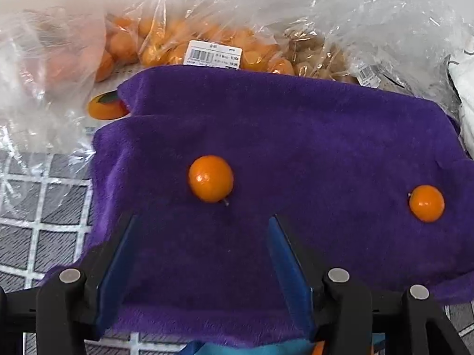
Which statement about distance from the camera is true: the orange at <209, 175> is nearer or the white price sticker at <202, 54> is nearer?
the orange is nearer
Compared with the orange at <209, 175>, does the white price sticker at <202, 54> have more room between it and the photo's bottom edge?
yes
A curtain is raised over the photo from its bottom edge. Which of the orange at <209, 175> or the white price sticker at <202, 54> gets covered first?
the orange
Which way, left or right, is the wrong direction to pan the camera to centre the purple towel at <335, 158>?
left
